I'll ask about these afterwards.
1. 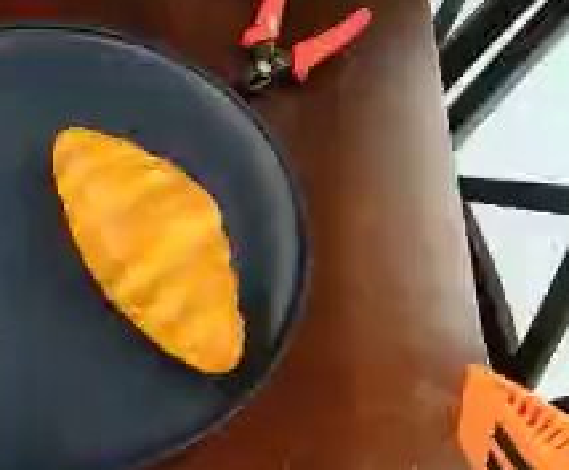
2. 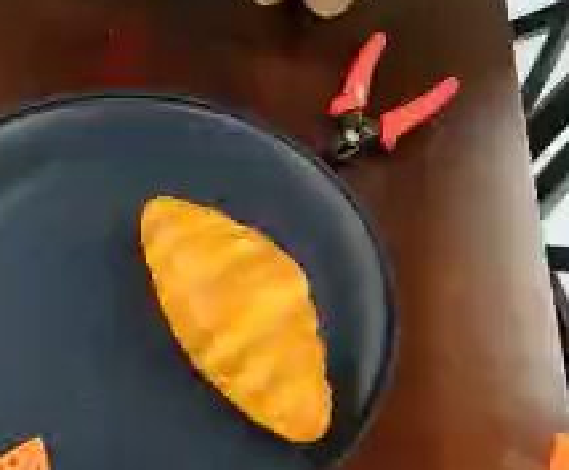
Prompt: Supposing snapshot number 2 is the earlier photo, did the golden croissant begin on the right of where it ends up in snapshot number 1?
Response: yes

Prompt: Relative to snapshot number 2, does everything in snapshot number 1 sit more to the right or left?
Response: left

